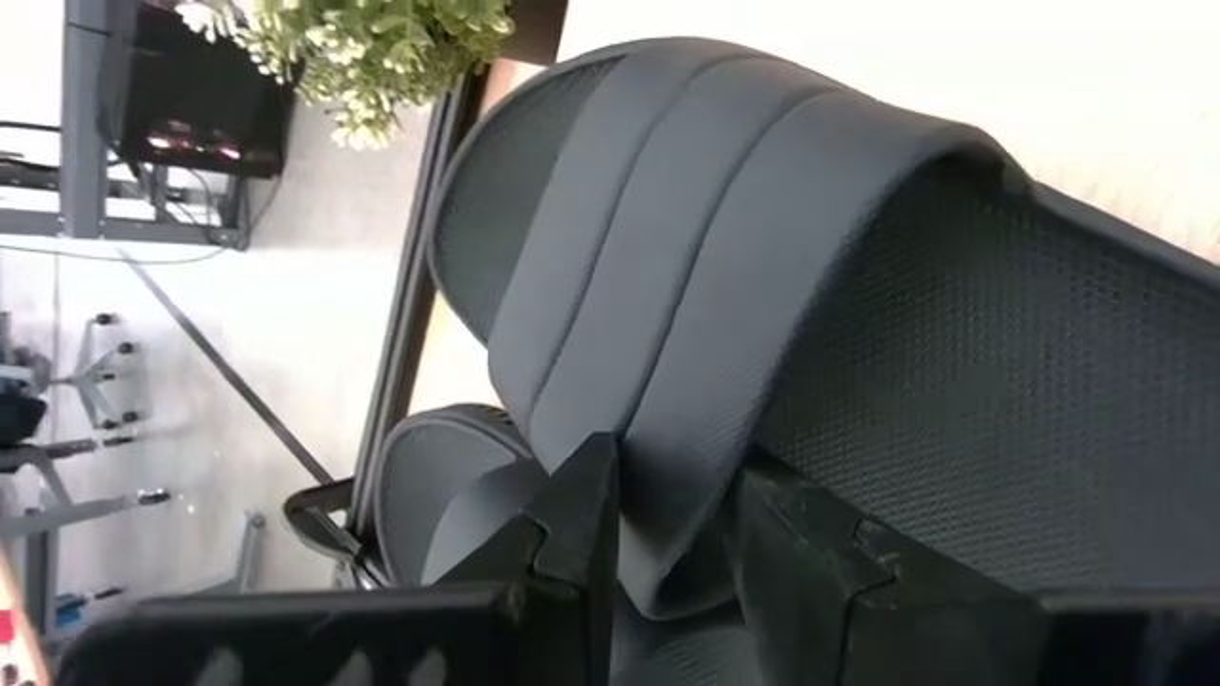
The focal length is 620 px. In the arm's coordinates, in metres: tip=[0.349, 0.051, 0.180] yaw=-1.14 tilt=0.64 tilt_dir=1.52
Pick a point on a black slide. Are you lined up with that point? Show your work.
Black slide: pixel (765, 286)
Spot straight below the gripper: (671, 456)
Gap right in the image: about 0.021 m
Gap up in the image: about 0.029 m
Image right, in the arm's axes = (cos(yaw), sin(yaw)) = (cos(-1.14), sin(-1.14)) = (0.418, -0.909)
Image up, in the arm's axes = (-sin(yaw), cos(yaw)) = (0.909, 0.418)
Move = gap right * image right + gap up * image up = 0.021 * (0.418, -0.909) + 0.029 * (0.909, 0.418) = (0.035, -0.007) m
Goal = tip + move = (0.349, 0.051) + (0.035, -0.007) = (0.384, 0.044) m
Distance to move = sqrt(0.035^2 + (-0.007)^2) = 0.036 m
Lined up (within 0.02 m)? 0.036 >= 0.02, so no
